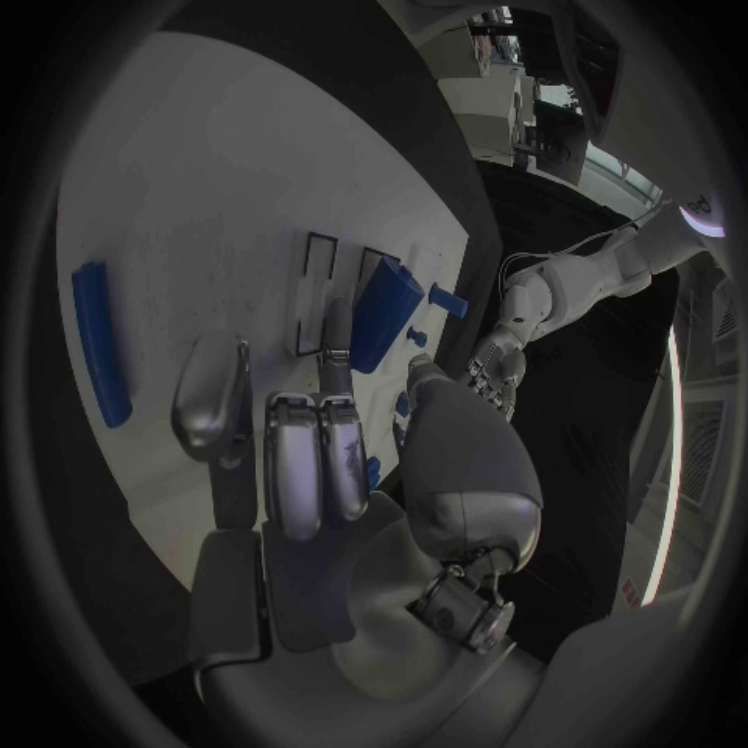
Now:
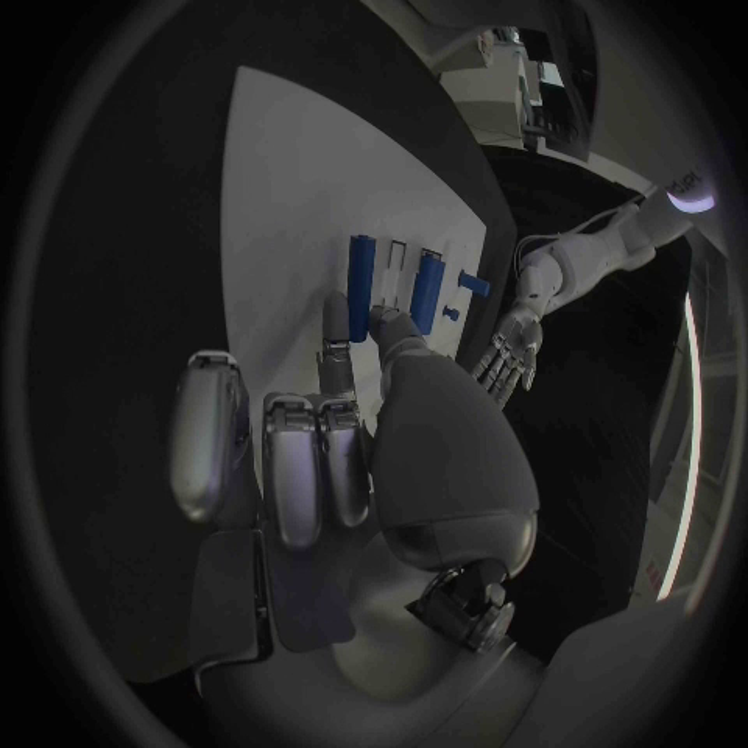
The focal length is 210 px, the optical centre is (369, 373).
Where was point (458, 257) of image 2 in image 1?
[430, 268]
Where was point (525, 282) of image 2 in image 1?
[510, 304]
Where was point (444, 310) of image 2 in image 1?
[409, 333]
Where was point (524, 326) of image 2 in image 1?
[505, 353]
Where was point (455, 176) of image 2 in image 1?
[431, 165]
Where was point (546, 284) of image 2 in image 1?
[533, 308]
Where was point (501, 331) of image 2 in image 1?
[478, 356]
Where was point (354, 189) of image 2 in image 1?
[251, 156]
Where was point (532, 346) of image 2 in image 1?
[512, 378]
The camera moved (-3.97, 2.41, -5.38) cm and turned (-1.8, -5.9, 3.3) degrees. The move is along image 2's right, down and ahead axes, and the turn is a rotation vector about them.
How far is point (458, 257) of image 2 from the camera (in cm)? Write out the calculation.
Match in image 1: (430, 268)
Lens distortion: too large to triangulate
Depth by eye: about 25.5 cm
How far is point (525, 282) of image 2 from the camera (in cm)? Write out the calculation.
Match in image 1: (510, 304)
Lens distortion: too large to triangulate
Depth by eye: about 34.3 cm
